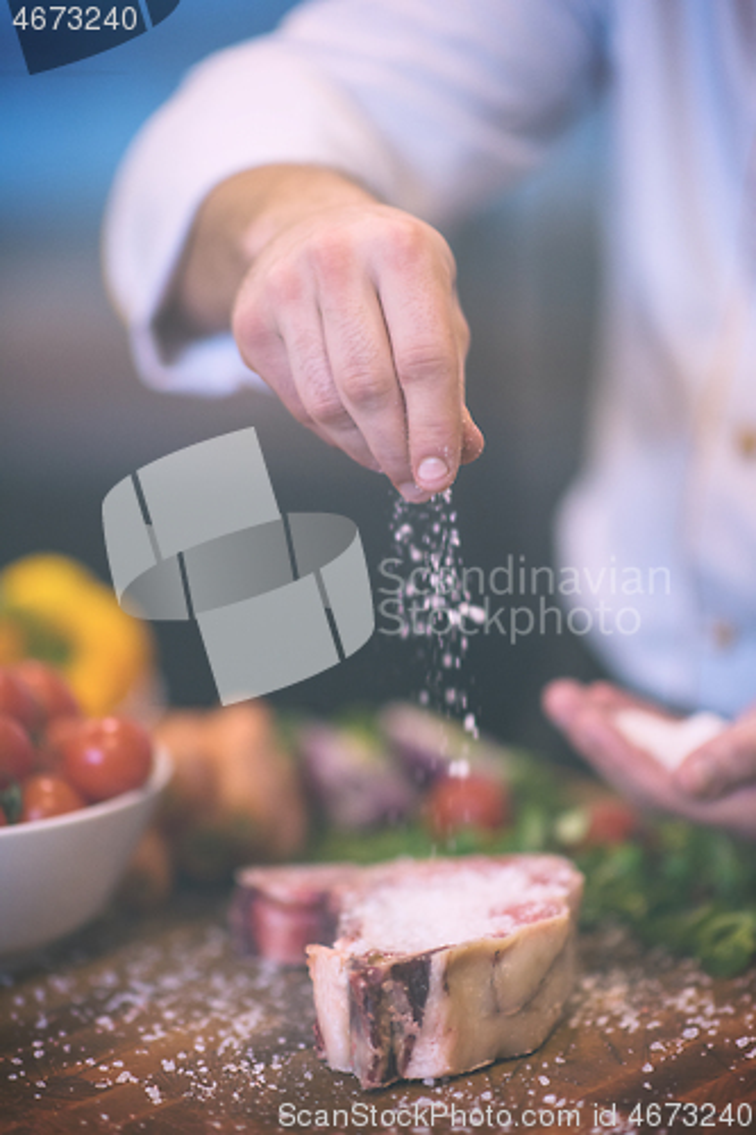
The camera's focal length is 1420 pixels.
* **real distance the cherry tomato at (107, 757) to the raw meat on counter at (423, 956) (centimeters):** 16.8
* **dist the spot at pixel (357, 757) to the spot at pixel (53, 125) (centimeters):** 36.4
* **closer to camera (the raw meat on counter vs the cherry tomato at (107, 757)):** raw meat on counter
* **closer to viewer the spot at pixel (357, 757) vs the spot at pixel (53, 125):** spot at pixel (53, 125)
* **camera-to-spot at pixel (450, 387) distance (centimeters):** 49.6
